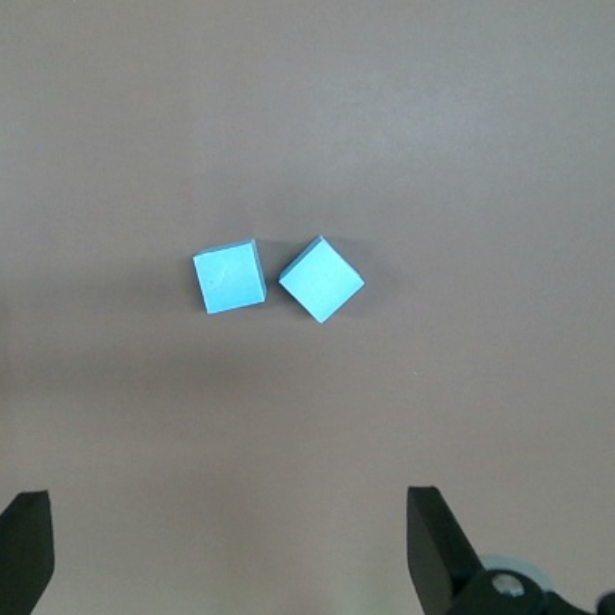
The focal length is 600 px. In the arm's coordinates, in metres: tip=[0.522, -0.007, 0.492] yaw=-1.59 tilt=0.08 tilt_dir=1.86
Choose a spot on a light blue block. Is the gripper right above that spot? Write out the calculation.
Light blue block: at (319, 277)
Spot straight below the gripper: (290, 276)
Gap right in the image ≈ 0.029 m
Gap up in the image ≈ -0.001 m
Image right, in the arm's axes = (cos(yaw), sin(yaw)) = (cos(-1.59), sin(-1.59)) = (-0.019, -1.000)
Image up, in the arm's axes = (-sin(yaw), cos(yaw)) = (1.000, -0.019)
Move = gap right * image right + gap up * image up = 0.029 * (-0.019, -1.000) + (-0.001) * (1.000, -0.019) = (-0.002, -0.029) m
New position = tip + move = (0.522, -0.007) + (-0.002, -0.029) = (0.520, -0.036) m
Distance to move = sqrt((-0.002)^2 + (-0.029)^2) = 0.029 m
Lined up (within 0.02 m)? 0.029 >= 0.02, so no
